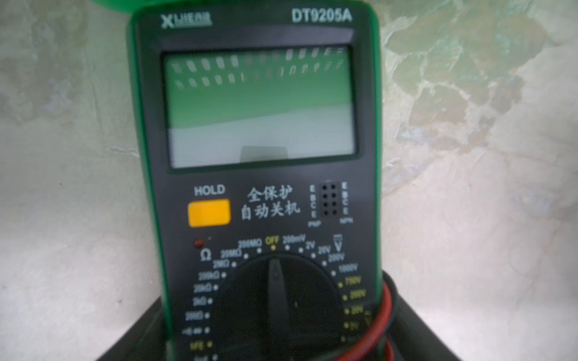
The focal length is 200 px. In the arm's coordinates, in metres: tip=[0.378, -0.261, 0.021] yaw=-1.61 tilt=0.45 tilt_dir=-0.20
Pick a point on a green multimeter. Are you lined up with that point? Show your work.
Green multimeter: at (257, 87)
Going straight down, the gripper lands at: (281, 287)
Gap right in the picture: about -0.010 m
Gap up in the picture: about 0.080 m
Picture right, in the arm's axes = (cos(yaw), sin(yaw)) = (cos(-1.61), sin(-1.61)) = (-0.039, -0.999)
Picture up, in the arm's axes = (-sin(yaw), cos(yaw)) = (0.999, -0.039)
Move = gap right * picture right + gap up * picture up = -0.010 * (-0.039, -0.999) + 0.080 * (0.999, -0.039) = (0.080, 0.007) m
New position = tip + move = (0.378, -0.261) + (0.080, 0.007) = (0.458, -0.254) m
Length of the move = sqrt(0.080^2 + 0.007^2) = 0.080 m
Lined up (within 0.02 m)? 0.080 >= 0.02, so no
